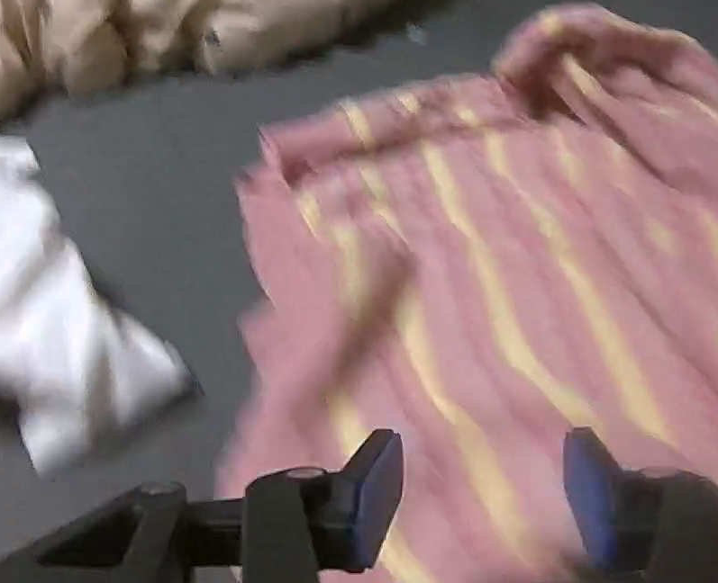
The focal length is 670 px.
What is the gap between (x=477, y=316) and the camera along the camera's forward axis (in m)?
0.322

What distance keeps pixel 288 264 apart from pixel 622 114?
249 millimetres

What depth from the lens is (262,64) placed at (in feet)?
2.139

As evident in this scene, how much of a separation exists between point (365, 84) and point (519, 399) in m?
0.400

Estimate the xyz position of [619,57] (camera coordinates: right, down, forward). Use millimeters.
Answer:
(185, -173, 441)

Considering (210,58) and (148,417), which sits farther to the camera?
(210,58)

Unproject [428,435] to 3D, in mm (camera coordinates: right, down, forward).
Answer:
(27, 58, 264)

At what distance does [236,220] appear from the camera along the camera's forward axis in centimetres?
43.2

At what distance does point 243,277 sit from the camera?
0.382 m

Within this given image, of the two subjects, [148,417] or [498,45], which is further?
[498,45]

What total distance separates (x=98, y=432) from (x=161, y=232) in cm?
17.4

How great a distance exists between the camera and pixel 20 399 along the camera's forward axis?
0.284 meters

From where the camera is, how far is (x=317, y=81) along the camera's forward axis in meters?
0.610

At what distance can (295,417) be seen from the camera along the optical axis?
27.7cm

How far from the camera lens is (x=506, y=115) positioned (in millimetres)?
489

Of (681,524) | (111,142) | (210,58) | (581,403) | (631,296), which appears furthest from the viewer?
(210,58)

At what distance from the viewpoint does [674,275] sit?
12.95 inches

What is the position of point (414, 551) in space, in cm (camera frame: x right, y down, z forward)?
(1.7, 9.1, 22.2)

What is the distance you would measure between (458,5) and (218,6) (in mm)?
325

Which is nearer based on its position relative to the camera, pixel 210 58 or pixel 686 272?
pixel 686 272

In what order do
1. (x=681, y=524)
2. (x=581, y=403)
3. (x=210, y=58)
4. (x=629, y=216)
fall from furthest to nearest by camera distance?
(x=210, y=58), (x=629, y=216), (x=581, y=403), (x=681, y=524)

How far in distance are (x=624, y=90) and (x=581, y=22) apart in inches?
2.34

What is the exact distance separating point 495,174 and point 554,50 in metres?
0.107
